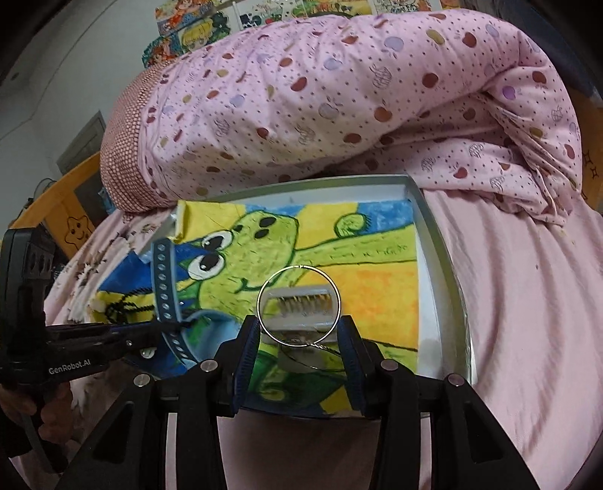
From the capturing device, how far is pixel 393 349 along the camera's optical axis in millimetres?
143

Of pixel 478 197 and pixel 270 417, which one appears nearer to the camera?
pixel 270 417

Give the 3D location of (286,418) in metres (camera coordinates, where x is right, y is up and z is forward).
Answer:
(-0.007, -0.102, 0.126)

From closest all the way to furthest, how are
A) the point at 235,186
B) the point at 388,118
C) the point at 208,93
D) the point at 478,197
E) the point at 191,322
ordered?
the point at 191,322, the point at 388,118, the point at 478,197, the point at 208,93, the point at 235,186

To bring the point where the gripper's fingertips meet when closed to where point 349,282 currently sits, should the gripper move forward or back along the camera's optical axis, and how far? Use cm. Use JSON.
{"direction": "forward", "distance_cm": 6.5}

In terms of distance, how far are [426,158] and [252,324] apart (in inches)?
11.42

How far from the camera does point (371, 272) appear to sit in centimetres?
19.6

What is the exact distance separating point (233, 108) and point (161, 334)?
246 mm

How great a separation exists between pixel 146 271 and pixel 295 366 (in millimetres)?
242

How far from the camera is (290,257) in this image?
0.768 ft

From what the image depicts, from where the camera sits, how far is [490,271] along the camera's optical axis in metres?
0.150

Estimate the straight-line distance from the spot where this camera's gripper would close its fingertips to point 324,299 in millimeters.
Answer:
37

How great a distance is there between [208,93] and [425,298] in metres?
0.347

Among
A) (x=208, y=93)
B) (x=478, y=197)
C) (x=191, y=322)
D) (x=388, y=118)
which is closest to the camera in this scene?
(x=191, y=322)

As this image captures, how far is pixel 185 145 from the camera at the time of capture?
0.257 meters

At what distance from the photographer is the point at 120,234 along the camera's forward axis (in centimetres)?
39.9

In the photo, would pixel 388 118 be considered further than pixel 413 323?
Yes

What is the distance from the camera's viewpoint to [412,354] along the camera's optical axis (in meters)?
0.137

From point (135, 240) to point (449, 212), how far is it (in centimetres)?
51.8

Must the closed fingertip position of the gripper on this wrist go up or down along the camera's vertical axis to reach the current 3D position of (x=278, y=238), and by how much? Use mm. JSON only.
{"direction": "up", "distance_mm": 64}

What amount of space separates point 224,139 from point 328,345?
256 mm

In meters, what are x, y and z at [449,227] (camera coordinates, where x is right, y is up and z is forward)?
(0.159, 0.036, 0.202)

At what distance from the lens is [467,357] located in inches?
3.77

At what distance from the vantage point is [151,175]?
0.316 m

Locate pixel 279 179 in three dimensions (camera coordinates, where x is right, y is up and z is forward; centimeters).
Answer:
(-2.5, 11.4, 30.3)

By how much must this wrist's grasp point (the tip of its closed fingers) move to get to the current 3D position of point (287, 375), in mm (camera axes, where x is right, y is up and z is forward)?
(-8, -42, 19)

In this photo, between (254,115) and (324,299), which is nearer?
(324,299)
